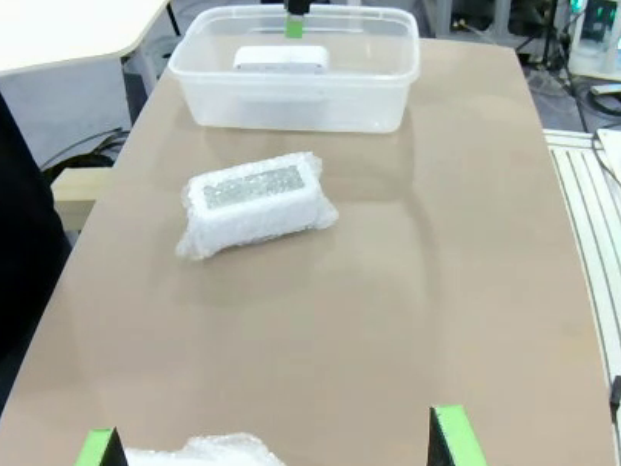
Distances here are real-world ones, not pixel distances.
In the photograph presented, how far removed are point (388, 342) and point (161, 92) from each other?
0.557 m

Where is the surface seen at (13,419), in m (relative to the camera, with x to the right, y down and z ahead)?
(-0.294, 0.182, 0.475)

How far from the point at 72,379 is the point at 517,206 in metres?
0.542

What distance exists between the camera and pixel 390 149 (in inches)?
28.72

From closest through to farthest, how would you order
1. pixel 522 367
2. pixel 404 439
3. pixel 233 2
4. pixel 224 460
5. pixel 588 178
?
1. pixel 224 460
2. pixel 404 439
3. pixel 522 367
4. pixel 588 178
5. pixel 233 2

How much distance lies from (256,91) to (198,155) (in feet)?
0.386

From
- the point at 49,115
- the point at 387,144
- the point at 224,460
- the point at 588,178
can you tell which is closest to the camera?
the point at 224,460

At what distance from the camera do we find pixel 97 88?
2.574 meters

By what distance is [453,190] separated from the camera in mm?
673

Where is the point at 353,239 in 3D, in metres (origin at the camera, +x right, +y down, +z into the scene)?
(0.048, 0.007, 0.623)

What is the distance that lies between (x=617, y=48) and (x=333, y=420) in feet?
8.580

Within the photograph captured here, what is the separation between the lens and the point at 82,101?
2.497m

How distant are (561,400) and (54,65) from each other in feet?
3.337

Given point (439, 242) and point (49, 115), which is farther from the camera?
point (49, 115)

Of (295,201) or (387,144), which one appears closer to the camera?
(295,201)

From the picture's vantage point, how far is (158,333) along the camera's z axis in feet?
1.788

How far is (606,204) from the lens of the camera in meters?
0.839

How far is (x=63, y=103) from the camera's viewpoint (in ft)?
8.219

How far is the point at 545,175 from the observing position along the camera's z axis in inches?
27.19

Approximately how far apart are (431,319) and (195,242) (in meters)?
0.258

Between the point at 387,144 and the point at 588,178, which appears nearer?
the point at 387,144

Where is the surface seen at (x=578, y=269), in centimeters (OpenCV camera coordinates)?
(30.7, 3.6, 58.6)

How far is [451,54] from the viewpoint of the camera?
0.897 meters
